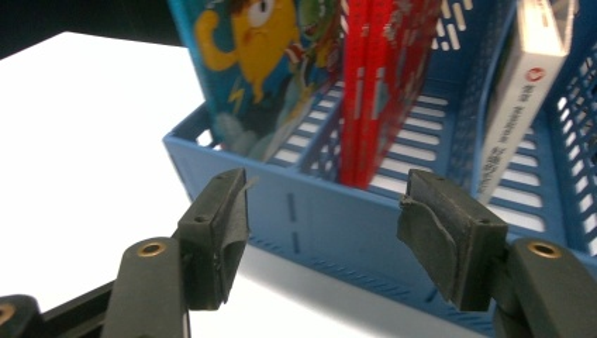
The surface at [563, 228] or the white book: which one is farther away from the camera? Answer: surface at [563, 228]
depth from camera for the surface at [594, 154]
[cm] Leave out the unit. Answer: 21.6
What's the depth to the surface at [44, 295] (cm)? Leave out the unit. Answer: 21.0
